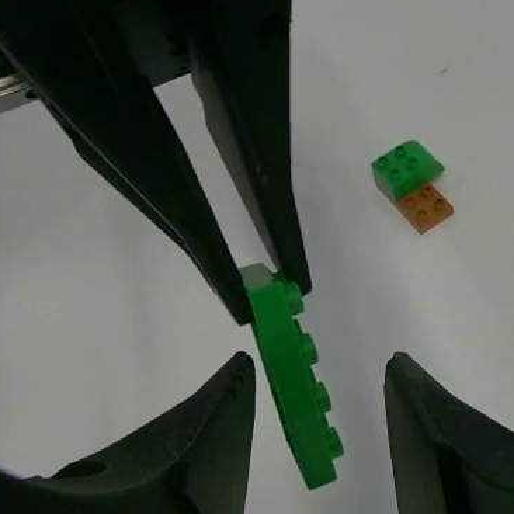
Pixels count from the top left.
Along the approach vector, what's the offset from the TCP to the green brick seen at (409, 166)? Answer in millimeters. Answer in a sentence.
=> The approach-axis offset between the TCP and the green brick seen at (409, 166) is 262 millimeters.
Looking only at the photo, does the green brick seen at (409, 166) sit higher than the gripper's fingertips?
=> Yes.
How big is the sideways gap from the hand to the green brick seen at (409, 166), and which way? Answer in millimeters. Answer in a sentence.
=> Laterally, the green brick seen at (409, 166) lies away from the gripper tips by 66 millimeters right.
